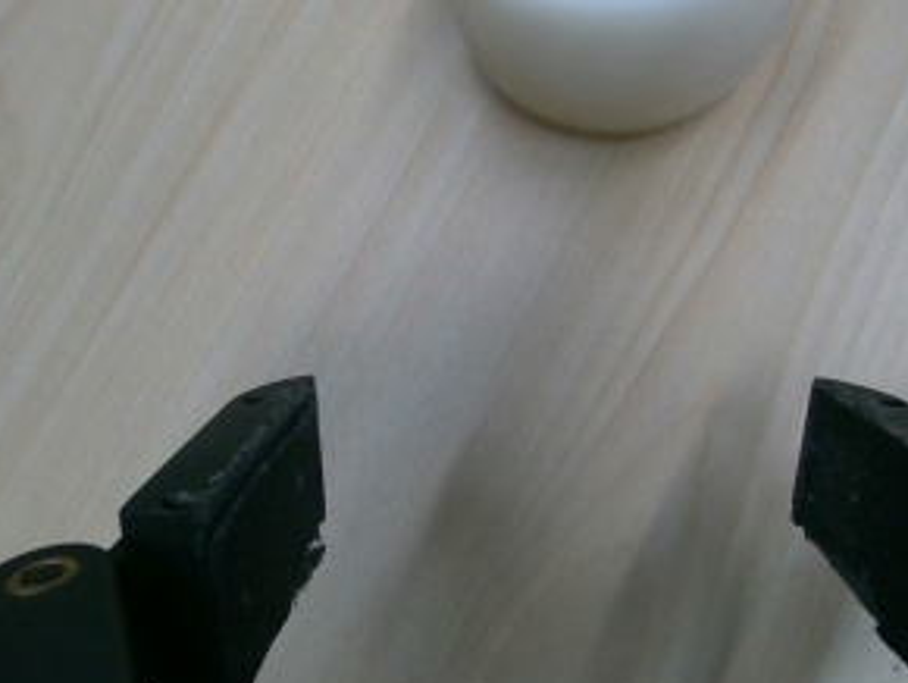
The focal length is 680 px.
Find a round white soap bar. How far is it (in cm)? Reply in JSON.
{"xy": [615, 67], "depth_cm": 11.1}
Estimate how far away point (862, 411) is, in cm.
8.3
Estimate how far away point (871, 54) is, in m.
0.134
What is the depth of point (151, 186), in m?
0.155
